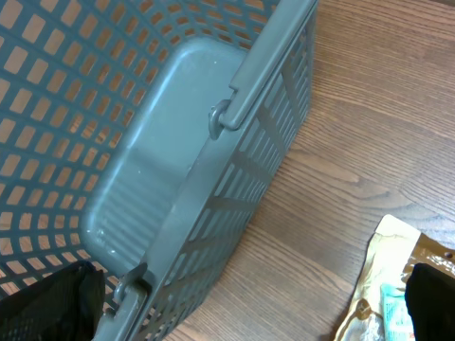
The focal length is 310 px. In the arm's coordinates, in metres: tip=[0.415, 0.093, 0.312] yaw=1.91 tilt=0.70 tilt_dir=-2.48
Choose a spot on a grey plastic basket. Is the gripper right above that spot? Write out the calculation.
Grey plastic basket: pixel (107, 175)
Going straight down, the gripper lands at: (309, 245)
Gap right in the image ≈ -0.295 m
Gap up in the image ≈ 0.099 m
Image right, in the arm's axes = (cos(yaw), sin(yaw)) = (cos(1.91), sin(1.91)) = (-0.333, 0.943)
Image up, in the arm's axes = (-sin(yaw), cos(yaw)) = (-0.943, -0.333)
Move = gap right * image right + gap up * image up = -0.295 * (-0.333, 0.943) + 0.099 * (-0.943, -0.333) = (0.005, -0.311) m
Goal = tip + move = (0.415, 0.093) + (0.005, -0.311) = (0.420, -0.218) m
Length of the move = sqrt(0.005^2 + (-0.311)^2) = 0.311 m
Lined up (within 0.02 m)? 0.311 >= 0.02, so no
